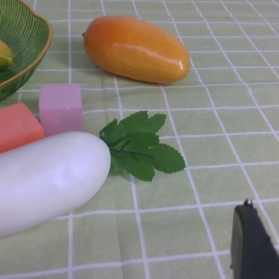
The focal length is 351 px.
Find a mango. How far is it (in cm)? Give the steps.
Location: (136, 48)
Endpoints: (83, 33), (189, 66)
Apparent size = √((189 − 83)² + (66 − 33)²) = 111 px
Physical size ≈ 11.8 cm
Depth = focal length × physical size / apparent size = 351 × 11.8 / 111 = 37.3 cm
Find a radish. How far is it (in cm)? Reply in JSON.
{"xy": [8, 186], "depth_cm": 20.3}
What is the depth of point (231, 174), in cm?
29.5
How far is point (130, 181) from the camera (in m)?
0.279
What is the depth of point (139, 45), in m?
0.354
